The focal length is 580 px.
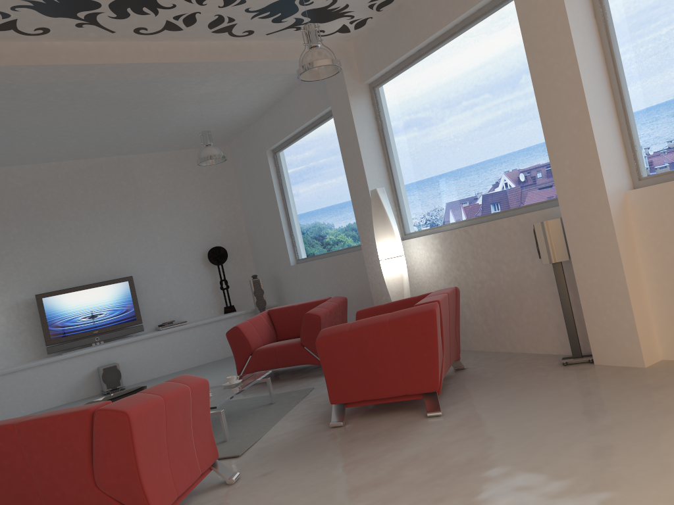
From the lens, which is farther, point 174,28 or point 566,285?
point 174,28

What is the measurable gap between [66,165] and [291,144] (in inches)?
138

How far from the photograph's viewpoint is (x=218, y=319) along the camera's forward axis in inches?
360

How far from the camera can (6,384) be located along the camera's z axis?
7723mm

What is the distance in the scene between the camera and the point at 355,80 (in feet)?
21.3

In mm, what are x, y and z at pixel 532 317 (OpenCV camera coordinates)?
(1673, 561, 5003)

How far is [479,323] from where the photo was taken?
5.58 metres

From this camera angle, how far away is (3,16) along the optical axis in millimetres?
4426

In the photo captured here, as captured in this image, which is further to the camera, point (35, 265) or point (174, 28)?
point (35, 265)

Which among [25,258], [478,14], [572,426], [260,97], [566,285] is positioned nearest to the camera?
[572,426]

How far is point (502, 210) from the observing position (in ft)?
17.2

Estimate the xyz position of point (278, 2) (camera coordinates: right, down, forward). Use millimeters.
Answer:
(-518, -2221, 5189)

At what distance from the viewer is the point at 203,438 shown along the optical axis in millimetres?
3423

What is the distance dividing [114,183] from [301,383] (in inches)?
204

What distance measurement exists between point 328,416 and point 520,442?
1.71 metres

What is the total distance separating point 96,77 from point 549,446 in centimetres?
491

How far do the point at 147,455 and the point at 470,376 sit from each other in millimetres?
2787

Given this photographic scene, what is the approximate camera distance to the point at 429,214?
611 cm

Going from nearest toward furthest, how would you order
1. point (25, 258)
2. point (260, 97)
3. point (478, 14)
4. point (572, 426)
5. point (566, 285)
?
1. point (572, 426)
2. point (566, 285)
3. point (478, 14)
4. point (260, 97)
5. point (25, 258)

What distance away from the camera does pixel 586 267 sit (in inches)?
166

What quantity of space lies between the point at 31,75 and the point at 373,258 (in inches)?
149

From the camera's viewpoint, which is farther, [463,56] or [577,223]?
[463,56]

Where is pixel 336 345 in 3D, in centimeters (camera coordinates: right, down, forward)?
(-1, 66, 417)
